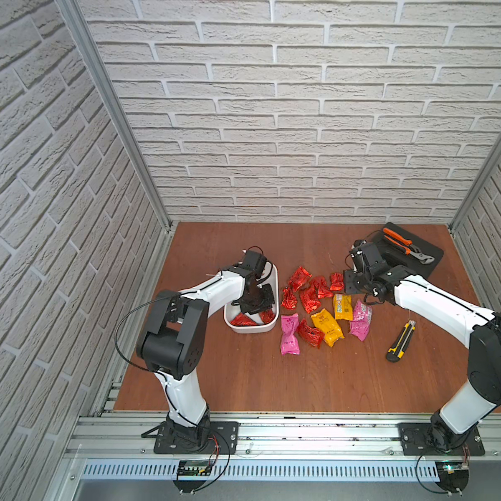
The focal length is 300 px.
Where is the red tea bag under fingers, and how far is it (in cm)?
(319, 283), 102.1 cm
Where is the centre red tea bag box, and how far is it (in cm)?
(309, 296), 98.7 cm
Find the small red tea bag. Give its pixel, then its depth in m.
(315, 337), 0.892 m
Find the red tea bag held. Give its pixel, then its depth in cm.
(288, 301), 98.1 cm
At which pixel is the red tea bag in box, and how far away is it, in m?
(299, 277), 1.036 m
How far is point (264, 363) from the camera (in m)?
0.88
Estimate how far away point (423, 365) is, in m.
0.88
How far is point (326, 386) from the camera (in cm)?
84.0
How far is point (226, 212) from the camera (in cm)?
122.8
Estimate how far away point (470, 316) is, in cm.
50.3
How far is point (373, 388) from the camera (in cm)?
83.9
